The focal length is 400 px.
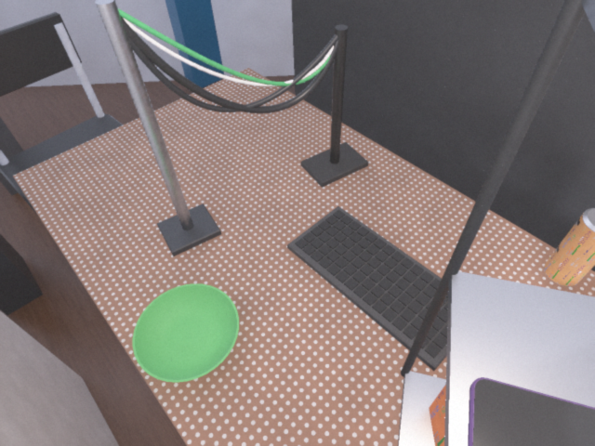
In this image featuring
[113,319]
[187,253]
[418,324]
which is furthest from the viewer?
[187,253]

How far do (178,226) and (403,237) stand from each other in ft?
1.327

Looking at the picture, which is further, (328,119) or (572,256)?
(328,119)

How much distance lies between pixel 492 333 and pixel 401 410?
256 millimetres

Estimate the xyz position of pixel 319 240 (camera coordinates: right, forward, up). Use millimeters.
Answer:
(38, 698, -30)

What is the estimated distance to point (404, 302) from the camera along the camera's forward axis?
61.5 centimetres

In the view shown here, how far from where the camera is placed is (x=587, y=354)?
0.314 meters

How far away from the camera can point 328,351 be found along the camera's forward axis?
58.6cm

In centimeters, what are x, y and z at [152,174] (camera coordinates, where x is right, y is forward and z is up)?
(-30.3, 84.8, 10.2)

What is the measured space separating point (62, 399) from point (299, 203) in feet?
2.690

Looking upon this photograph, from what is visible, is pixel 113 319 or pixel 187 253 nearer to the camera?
pixel 113 319

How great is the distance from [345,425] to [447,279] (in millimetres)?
269

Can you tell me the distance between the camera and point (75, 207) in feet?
2.595

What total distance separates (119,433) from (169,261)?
90.4 centimetres

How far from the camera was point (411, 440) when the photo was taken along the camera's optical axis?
0.496 meters

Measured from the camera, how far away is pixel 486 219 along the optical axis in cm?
73.9

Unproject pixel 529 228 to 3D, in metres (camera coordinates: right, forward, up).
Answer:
(0.528, 0.919, -0.012)

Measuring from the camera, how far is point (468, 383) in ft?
0.992

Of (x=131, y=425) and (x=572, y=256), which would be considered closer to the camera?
(x=572, y=256)

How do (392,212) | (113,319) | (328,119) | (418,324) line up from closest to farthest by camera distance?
(418,324), (113,319), (392,212), (328,119)

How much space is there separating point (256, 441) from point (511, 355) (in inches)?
13.50

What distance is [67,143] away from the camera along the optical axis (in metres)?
1.512

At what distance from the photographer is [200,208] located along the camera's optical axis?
2.489 ft
